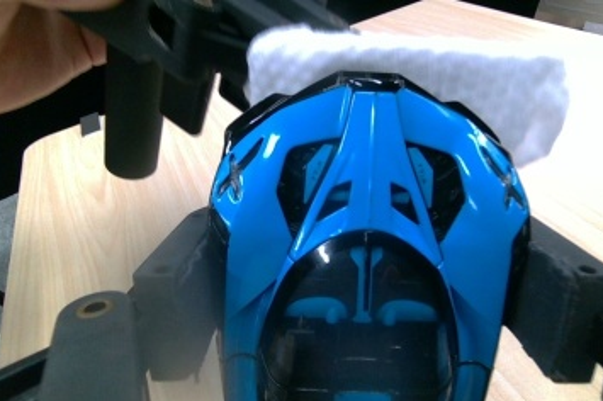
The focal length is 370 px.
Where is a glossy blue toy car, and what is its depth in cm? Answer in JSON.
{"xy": [369, 206], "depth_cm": 6.6}
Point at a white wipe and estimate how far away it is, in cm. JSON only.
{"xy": [501, 77], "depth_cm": 8.6}
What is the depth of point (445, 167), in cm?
6.9
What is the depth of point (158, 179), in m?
0.33
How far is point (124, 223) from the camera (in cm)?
29.3
